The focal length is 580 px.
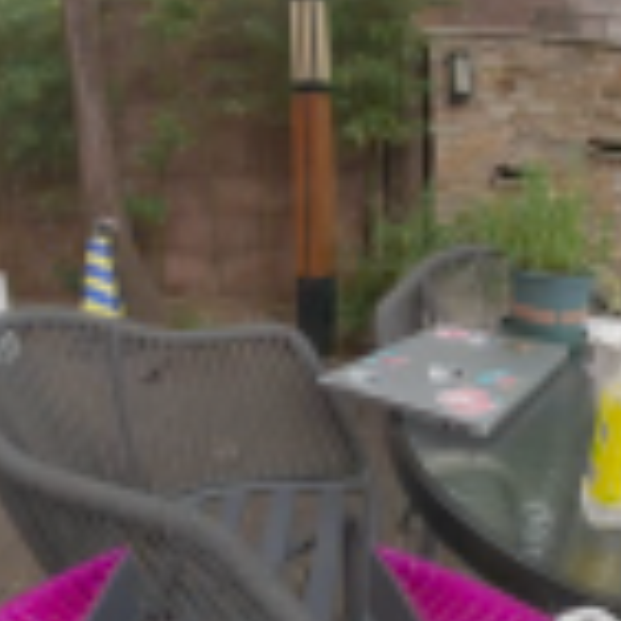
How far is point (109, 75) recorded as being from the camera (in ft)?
10.429

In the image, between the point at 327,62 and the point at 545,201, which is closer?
the point at 545,201

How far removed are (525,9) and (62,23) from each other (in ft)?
9.189

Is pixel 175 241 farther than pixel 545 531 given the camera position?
Yes

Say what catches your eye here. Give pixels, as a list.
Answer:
- dark wicker chair (175, 485)

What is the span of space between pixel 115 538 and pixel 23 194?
3162mm

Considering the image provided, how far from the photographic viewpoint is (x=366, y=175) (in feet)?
11.076

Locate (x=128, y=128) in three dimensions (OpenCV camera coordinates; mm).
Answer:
(-1087, -1119, 3279)

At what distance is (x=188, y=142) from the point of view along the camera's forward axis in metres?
3.277

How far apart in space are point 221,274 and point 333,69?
55.27 inches

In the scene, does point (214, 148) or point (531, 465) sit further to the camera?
point (214, 148)

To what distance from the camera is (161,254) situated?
3.512m

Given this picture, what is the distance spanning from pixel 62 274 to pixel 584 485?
330.8cm

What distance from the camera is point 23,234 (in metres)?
3.214

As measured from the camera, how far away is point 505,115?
334.4cm

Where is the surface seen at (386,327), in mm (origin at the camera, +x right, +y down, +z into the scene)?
(152, 32, 1145)

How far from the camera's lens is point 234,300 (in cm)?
355.8

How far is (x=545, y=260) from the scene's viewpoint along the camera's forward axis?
84.9 centimetres
